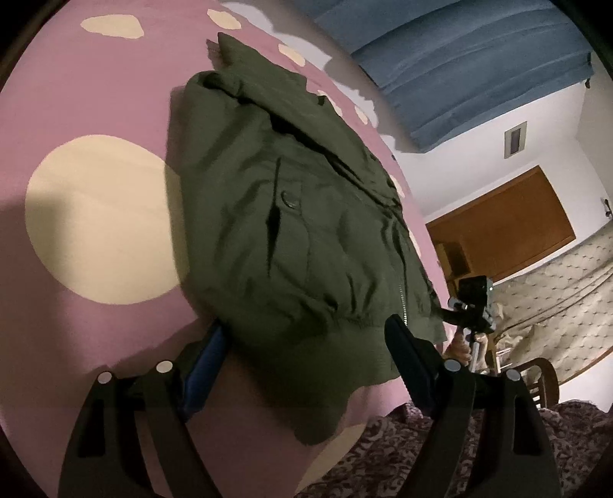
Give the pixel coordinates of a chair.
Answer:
[549, 379]

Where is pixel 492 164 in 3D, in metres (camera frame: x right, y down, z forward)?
(1.653, -0.826, 1.488)

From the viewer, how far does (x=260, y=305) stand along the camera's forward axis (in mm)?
117

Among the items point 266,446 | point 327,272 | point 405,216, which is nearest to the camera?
point 266,446

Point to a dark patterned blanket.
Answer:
(402, 452)

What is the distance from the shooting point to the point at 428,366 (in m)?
0.070

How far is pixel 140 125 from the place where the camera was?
0.368ft

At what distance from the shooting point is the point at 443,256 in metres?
1.665

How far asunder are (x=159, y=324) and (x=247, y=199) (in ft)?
0.277

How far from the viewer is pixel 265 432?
10.0cm

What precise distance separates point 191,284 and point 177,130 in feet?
0.384

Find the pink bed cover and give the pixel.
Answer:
[96,96]

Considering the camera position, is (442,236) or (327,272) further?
(442,236)

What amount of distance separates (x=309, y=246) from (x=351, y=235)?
0.170 feet

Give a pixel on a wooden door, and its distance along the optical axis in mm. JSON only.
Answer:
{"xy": [506, 222], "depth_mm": 1602}

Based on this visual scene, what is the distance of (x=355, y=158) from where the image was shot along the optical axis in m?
0.365

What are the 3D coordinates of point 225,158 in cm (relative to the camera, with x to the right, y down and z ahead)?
(-5.2, -6.3, 13.4)

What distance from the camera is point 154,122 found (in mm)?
122

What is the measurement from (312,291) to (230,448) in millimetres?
102

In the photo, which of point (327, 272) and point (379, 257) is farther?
point (379, 257)

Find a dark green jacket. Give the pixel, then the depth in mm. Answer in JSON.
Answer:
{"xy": [307, 215], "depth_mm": 158}

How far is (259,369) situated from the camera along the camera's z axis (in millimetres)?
117
